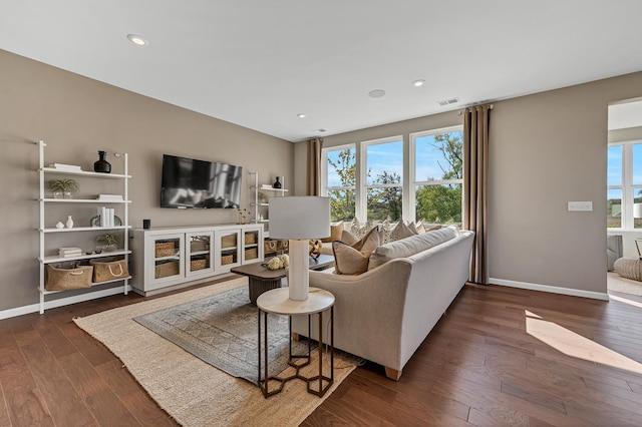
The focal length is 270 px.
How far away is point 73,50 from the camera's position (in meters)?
2.66

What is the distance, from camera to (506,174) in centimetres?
388

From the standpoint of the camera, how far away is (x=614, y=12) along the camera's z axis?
2137mm

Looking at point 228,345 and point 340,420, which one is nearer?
point 340,420

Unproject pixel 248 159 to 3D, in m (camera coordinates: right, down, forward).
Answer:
(-1.39, -1.03, 5.16)

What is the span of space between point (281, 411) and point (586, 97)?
4.70 m

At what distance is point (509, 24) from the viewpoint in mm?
2258

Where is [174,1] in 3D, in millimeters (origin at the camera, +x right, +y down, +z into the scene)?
(-1100, -1589, 2021)

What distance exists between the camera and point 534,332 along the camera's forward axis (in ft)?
7.88

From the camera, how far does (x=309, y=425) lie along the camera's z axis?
1360mm

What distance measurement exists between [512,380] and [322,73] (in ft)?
10.6

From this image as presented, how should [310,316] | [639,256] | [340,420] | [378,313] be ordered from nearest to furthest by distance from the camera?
[340,420] → [378,313] → [310,316] → [639,256]

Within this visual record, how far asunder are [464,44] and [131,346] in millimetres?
3898

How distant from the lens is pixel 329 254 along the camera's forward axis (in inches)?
181

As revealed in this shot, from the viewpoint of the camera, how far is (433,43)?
252 centimetres

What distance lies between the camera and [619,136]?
5039 mm

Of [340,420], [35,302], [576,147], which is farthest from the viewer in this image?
[576,147]

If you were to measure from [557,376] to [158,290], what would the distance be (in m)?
4.00

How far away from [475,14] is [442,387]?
273 centimetres

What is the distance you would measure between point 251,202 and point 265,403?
4.08m

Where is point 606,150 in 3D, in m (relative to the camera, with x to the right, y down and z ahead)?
(3.43, -0.75, 3.25)

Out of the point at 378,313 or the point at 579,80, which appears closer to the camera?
the point at 378,313

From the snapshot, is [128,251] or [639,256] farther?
[639,256]
